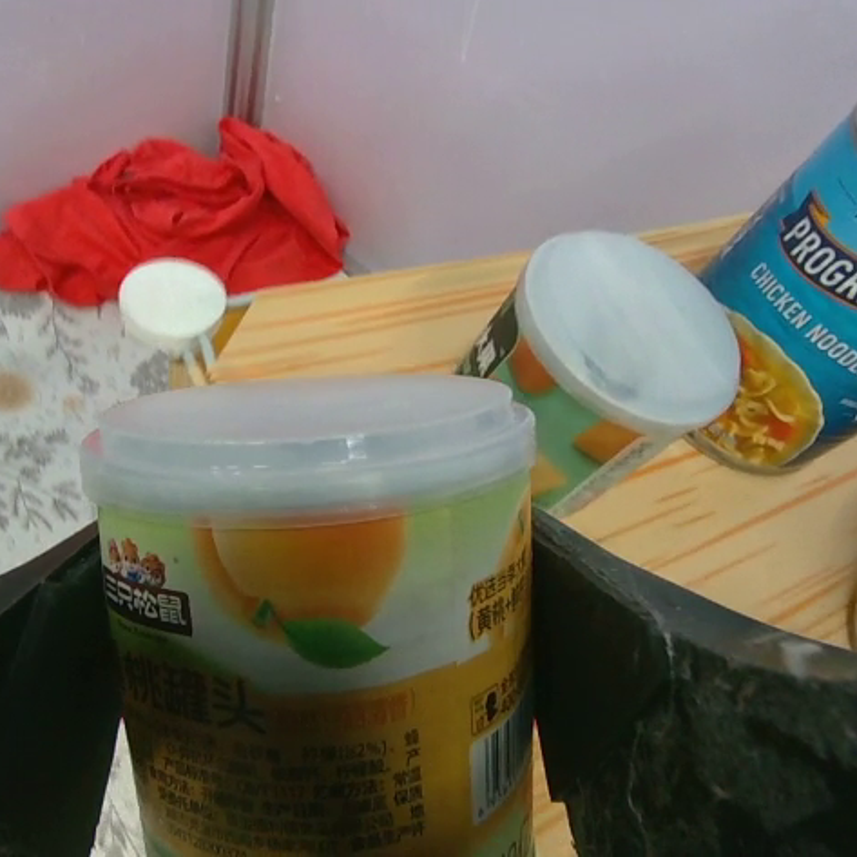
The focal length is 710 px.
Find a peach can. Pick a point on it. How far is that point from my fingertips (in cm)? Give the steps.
Where the fingertips would meet: at (331, 519), depth ≈ 14.9 cm
Peach can: at (301, 694), depth ≈ 9.1 cm
Forward = object depth - fingertip depth = 9.1 - 14.9 = -5.8 cm
Right of the fingertips ≈ -0.4 cm
Down from the fingertips ≈ 1.5 cm
Straight-line distance = √(forward² + right² + down²) = √((-5.8)² + (-0.4)² + 1.5²) = 6.0 cm
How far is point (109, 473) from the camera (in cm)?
9.8
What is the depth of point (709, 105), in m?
0.449
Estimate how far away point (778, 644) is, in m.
0.076
